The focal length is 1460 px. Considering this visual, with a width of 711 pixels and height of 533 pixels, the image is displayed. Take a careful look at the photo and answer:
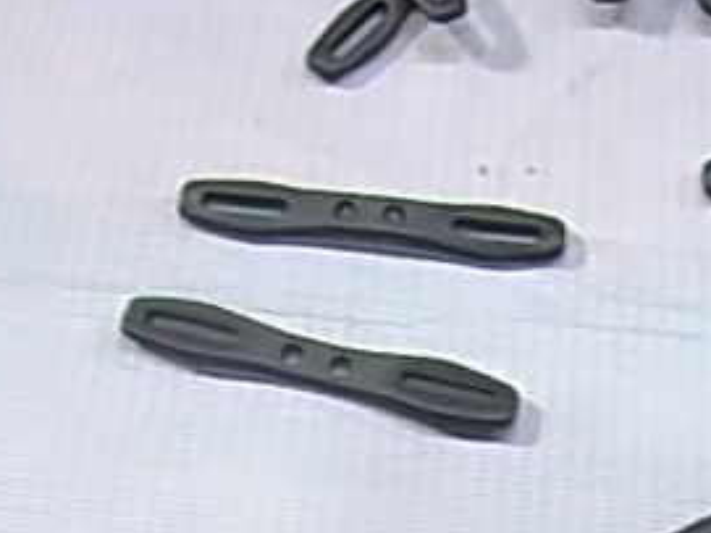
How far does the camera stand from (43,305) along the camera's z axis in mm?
258

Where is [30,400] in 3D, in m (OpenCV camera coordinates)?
(-0.056, 0.023, 0.250)

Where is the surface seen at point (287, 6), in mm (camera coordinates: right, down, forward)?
(-13, -51, 289)

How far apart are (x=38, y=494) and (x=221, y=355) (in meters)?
0.04

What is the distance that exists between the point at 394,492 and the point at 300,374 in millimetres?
26

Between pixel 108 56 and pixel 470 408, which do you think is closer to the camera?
pixel 470 408

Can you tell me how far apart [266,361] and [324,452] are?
0.063ft

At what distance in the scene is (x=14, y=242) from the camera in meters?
0.27

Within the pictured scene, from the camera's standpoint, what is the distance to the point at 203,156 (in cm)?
27.3

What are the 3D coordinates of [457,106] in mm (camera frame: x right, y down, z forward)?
(19, -30, 278)

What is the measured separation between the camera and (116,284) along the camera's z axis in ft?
0.85

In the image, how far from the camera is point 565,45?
0.931 feet

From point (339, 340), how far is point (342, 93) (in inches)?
2.11

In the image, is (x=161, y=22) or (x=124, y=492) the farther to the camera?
(x=161, y=22)

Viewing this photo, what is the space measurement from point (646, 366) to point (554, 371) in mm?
16

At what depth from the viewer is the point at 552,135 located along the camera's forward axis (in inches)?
10.80

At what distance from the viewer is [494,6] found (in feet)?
0.95

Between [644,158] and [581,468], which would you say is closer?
[581,468]

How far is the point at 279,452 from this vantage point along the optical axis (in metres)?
0.24

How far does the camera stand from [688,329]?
25.4cm
